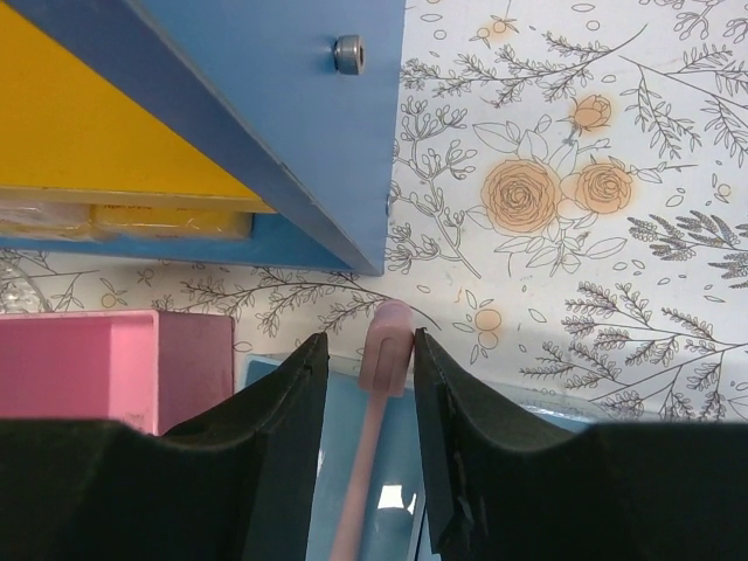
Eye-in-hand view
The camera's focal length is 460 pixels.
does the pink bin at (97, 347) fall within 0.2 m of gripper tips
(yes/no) yes
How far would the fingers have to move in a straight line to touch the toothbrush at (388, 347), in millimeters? 17 mm
